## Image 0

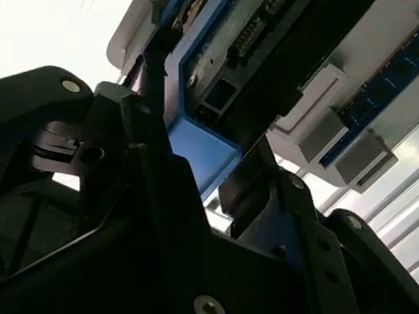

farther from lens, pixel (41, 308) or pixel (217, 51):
Pixel (217, 51)
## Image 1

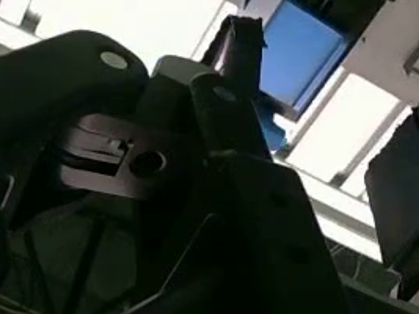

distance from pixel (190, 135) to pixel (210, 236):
1 in
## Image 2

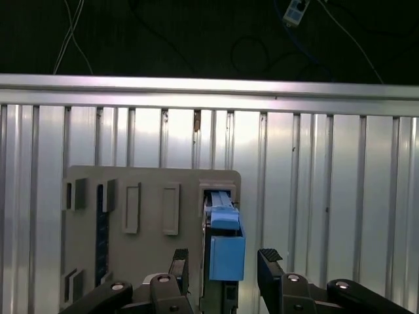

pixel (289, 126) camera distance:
12 in
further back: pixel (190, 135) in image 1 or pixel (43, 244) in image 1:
Pixel (43, 244) in image 1
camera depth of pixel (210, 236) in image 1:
4 in
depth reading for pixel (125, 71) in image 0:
10 in
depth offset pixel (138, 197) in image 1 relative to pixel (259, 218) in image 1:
1 in
